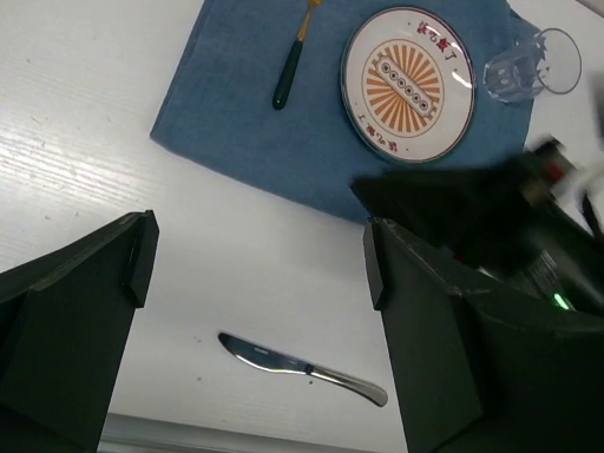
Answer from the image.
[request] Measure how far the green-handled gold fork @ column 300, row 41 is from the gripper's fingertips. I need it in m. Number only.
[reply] 0.415
